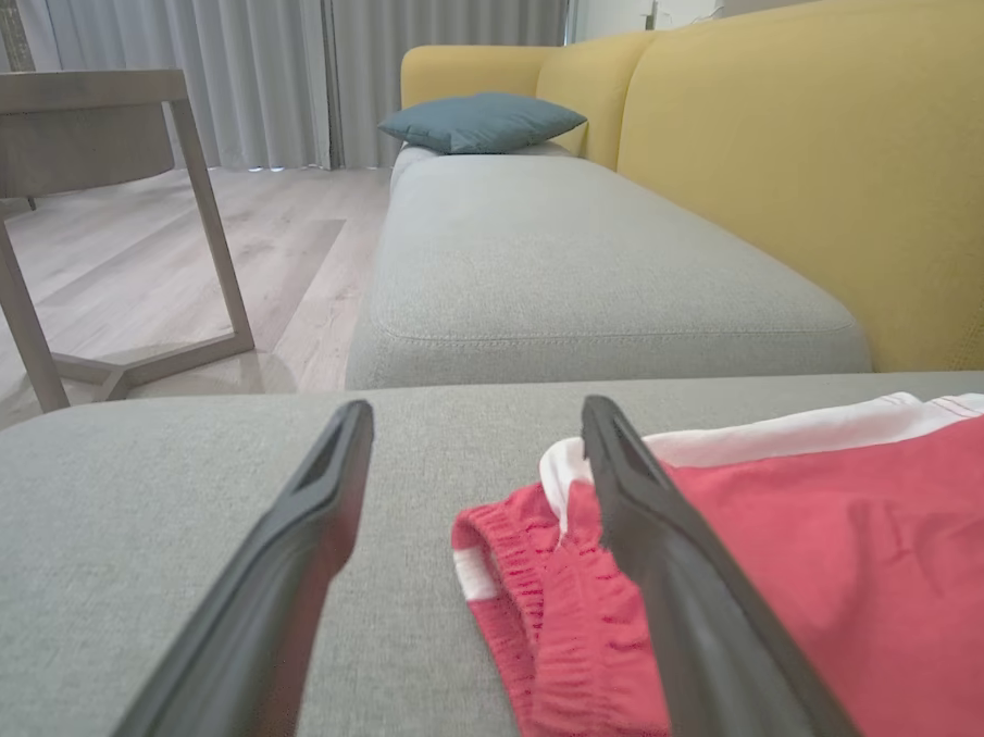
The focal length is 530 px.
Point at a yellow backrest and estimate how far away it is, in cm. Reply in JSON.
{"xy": [911, 132], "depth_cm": 54.6}
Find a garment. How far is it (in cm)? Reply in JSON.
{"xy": [911, 515], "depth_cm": 21.0}
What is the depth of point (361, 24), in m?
3.103
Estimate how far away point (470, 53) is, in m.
2.479
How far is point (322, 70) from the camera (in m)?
3.169
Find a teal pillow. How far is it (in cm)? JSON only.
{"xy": [490, 121], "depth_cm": 151.0}
